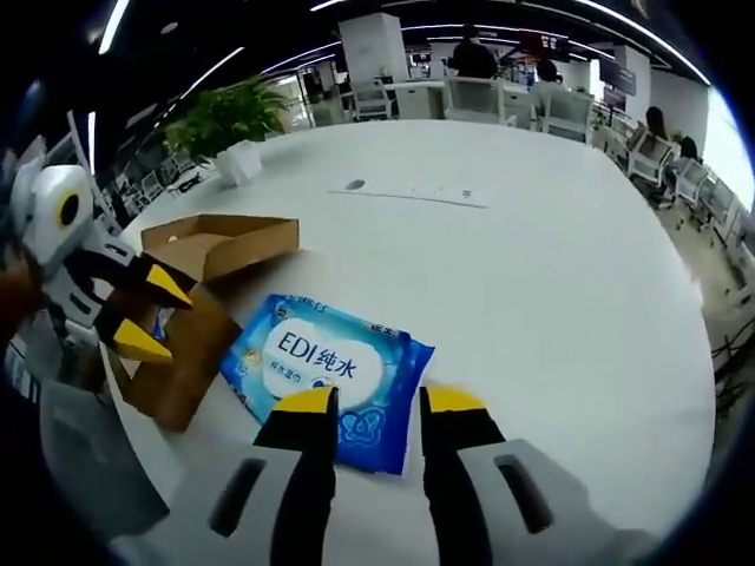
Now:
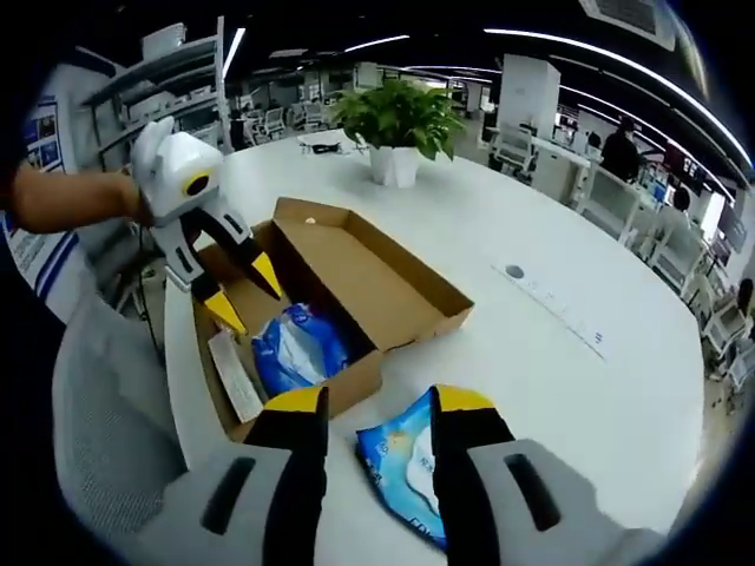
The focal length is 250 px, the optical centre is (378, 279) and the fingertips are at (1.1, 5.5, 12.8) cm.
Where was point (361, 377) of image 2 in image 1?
[213, 323]
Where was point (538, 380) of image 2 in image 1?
[397, 253]
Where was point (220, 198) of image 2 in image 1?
[97, 230]
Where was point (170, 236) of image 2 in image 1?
[61, 286]
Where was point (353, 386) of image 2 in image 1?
[213, 335]
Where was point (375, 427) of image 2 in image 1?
[228, 352]
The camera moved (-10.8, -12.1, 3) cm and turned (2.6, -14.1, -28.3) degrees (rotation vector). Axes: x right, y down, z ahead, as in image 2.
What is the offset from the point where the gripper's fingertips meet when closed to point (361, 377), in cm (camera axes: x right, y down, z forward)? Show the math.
Same point in image 1: (213, 323)
Lens distortion: too large to triangulate
Depth ≈ 21.6 cm
Right of the camera ≈ -1.5 cm
Down from the camera ≈ 9.1 cm
From the fingertips = (right, down, depth) − fingertips = (-1.5, 9.1, 21.6) − (1.1, 5.5, 12.8) = (-2.6, 3.6, 8.8) cm
Would closing now pinch that exact spot? no
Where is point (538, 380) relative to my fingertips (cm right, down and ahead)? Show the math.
Same point in image 1: (397, 253)
Lens distortion: too large to triangulate
Depth ≈ 26.5 cm
Right of the camera ≈ 21.6 cm
Down from the camera ≈ 13.6 cm
From the fingertips = (right, down, depth) − fingertips = (21.6, 13.6, 26.5) − (1.1, 5.5, 12.8) = (20.5, 8.1, 13.7) cm
Would closing now pinch that exact spot? no
